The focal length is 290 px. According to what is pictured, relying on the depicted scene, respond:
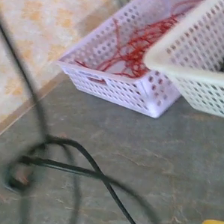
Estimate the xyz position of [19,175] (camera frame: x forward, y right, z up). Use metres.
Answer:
(0.490, -0.161, -0.110)

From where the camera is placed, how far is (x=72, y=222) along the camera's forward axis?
0.371 m

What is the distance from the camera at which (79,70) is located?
0.521 meters

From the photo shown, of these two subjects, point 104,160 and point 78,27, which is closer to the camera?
point 104,160

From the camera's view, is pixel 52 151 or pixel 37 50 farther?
pixel 37 50

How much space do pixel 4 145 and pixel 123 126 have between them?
26.8cm

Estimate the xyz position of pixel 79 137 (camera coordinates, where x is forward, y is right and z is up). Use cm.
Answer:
(50.3, -5.6, -4.4)

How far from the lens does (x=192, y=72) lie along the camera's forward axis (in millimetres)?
328

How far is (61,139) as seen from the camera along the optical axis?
1.708 feet

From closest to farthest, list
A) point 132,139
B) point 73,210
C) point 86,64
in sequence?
point 73,210 → point 132,139 → point 86,64

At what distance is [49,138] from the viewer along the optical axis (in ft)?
1.769

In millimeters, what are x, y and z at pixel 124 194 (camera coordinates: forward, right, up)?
(374, 15, -106)

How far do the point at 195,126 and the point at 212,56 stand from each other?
0.391 ft

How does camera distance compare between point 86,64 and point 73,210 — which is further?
point 86,64

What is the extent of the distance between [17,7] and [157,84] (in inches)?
17.06

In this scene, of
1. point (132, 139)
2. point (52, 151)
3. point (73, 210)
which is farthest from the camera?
point (52, 151)

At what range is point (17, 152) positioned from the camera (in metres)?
0.546

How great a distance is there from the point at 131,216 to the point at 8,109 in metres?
0.491

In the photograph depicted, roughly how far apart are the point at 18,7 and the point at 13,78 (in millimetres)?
168

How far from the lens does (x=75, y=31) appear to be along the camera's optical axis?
0.797m

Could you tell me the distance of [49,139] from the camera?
53.7cm

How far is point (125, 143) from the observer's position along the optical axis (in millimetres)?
446

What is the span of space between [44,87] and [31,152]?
28.5cm
